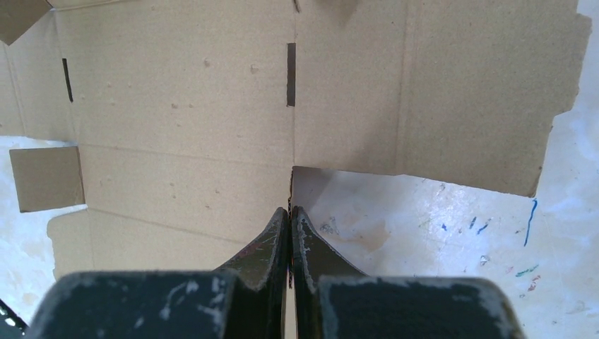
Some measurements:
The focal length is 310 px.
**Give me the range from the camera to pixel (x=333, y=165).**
15cm

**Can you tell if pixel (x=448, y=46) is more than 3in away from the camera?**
Yes

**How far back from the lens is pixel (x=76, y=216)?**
24cm

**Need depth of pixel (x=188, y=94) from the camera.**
17cm

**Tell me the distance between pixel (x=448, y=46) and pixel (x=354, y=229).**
10cm

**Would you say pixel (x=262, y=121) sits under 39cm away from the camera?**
Yes

